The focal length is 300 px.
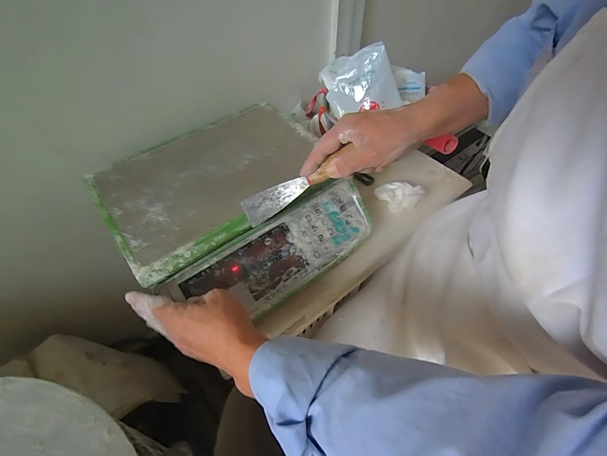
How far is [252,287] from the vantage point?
394 millimetres

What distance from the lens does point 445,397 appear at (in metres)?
0.17

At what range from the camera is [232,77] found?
0.57 meters

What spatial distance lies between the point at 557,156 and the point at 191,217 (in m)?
0.37

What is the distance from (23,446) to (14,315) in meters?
0.46

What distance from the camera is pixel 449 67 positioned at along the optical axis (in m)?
1.04

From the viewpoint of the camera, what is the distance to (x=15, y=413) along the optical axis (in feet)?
0.77

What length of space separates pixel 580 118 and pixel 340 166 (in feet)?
0.65

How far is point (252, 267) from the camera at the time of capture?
39.9 centimetres

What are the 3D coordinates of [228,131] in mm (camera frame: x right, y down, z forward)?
(-127, -163, 508)

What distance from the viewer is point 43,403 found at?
0.24 m

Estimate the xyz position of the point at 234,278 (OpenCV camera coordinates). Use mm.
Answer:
(-90, 65, 389)

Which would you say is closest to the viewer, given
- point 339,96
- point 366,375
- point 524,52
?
point 366,375

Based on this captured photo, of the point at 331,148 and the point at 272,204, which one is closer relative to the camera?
the point at 331,148

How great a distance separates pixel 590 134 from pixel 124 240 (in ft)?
1.43

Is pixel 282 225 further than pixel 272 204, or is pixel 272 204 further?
pixel 282 225

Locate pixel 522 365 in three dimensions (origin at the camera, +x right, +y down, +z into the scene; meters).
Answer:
(0.222, 0.139, 0.305)

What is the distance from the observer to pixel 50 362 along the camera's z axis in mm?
517

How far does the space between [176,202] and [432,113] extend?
332 mm

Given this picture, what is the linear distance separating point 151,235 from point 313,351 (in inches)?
10.09

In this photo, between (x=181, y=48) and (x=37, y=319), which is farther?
(x=37, y=319)

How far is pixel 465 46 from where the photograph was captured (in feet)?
3.37

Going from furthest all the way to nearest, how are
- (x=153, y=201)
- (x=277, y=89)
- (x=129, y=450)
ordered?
(x=277, y=89)
(x=153, y=201)
(x=129, y=450)
